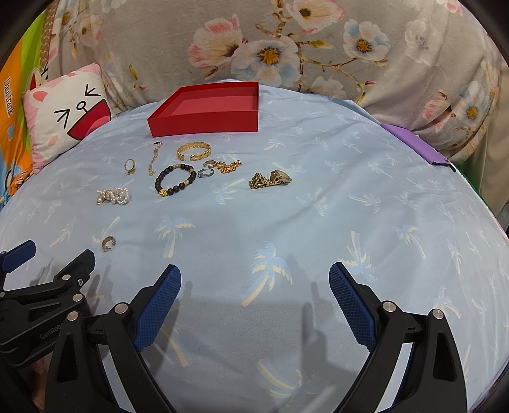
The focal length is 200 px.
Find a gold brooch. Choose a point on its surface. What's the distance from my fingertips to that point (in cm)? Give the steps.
Where the fingertips would meet: at (257, 267), depth ≈ 12.9 cm
Gold brooch: at (278, 177), depth ≈ 24.0 cm
Forward = object depth - fingertip depth = 24.0 - 12.9 = 11.1 cm
Right of the fingertips ≈ 2.7 cm
Down from the fingertips ≈ -8.1 cm
Distance = √(forward² + right² + down²) = √(11.1² + 2.7² + (-8.1)²) = 14.0 cm
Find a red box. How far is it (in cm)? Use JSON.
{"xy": [225, 106], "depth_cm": 47.0}
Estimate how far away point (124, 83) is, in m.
0.492
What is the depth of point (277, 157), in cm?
30.3
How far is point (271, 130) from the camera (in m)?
0.390
